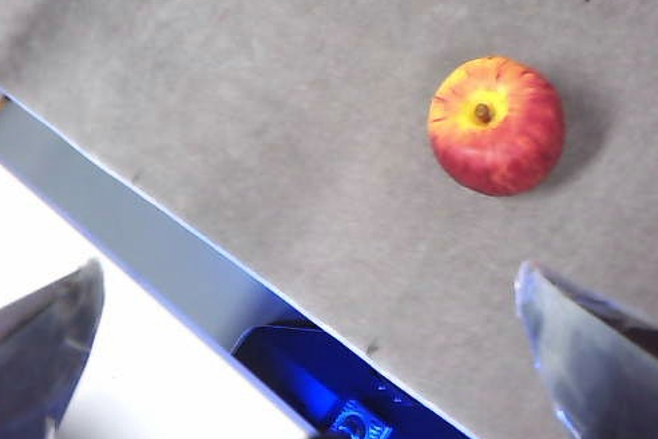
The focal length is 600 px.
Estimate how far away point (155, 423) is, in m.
0.375
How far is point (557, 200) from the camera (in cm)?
33.9
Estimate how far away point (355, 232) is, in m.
0.376
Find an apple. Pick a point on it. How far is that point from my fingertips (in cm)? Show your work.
Where the fingertips would meet: at (315, 279), depth ~ 13.4 cm
Apple: at (495, 125), depth ~ 30.3 cm
Ahead = object depth - fingertip depth = 30.3 - 13.4 = 16.9 cm
Right of the fingertips ~ 9.1 cm
Down from the fingertips ~ -4.5 cm
Straight-line distance = sqrt(ahead**2 + right**2 + down**2) = sqrt(16.9**2 + 9.1**2 + (-4.5)**2) = 19.7 cm
